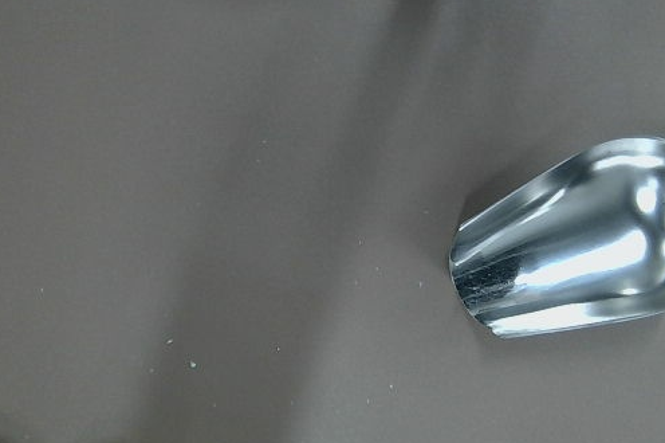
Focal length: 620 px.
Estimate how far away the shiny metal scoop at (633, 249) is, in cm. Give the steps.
Actual span ≈ 9.9 cm
Edges: (616, 140), (644, 315)
Span in the image = √((644 - 616)² + (315 - 140)²) = 177 px
Depth = focal length · actual span / span in the image = 620 · 9.9 / 177 = 34.7 cm
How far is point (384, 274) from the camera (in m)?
0.368
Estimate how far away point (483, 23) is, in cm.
37.1
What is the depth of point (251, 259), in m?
0.368
